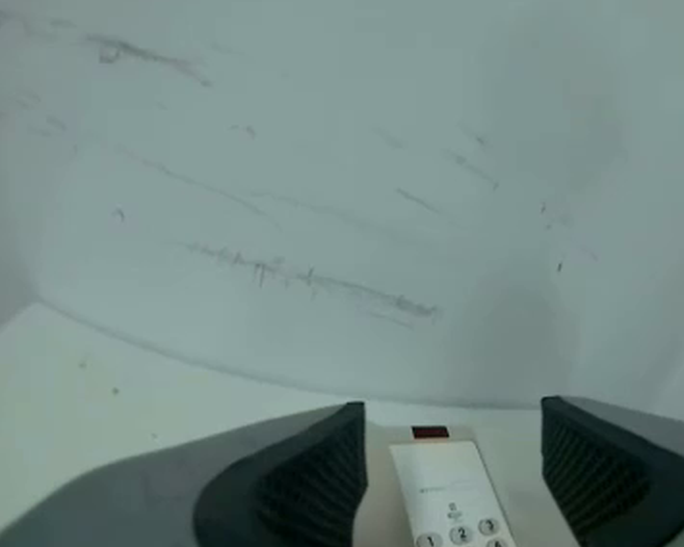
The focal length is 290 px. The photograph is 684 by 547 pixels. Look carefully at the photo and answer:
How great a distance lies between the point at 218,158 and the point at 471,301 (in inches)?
12.59

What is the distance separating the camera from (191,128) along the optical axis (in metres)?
0.261

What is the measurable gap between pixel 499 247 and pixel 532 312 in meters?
0.127

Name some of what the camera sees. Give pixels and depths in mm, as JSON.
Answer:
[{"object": "wall", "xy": [313, 60], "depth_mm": 241}]

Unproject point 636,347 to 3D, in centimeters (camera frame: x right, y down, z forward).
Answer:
(60.1, 17.4, 39.6)

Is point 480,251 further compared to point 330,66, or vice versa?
point 480,251

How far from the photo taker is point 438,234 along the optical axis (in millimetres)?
306

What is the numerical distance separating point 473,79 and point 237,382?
42.5cm

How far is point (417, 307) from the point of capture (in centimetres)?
33.8

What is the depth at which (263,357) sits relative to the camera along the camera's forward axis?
349mm

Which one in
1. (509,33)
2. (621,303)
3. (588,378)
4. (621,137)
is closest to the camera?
(509,33)

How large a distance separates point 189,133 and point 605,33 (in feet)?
1.671

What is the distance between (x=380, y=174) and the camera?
282mm

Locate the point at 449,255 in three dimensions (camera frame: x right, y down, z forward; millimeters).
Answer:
(121, -21, 316)

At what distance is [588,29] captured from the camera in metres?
0.207

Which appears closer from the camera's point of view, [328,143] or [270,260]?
[328,143]

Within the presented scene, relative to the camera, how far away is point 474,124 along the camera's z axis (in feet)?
0.861

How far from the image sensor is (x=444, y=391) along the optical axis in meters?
0.388
